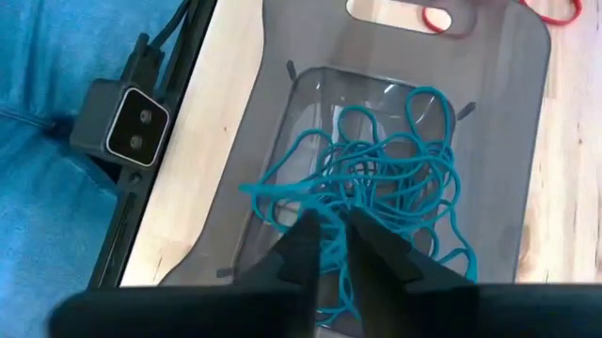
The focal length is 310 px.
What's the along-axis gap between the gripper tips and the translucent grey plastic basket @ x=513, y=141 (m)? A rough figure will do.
0.11m along the approach axis.
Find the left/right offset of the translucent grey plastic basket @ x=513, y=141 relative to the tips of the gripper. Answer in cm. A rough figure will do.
Roughly 13cm to the right.
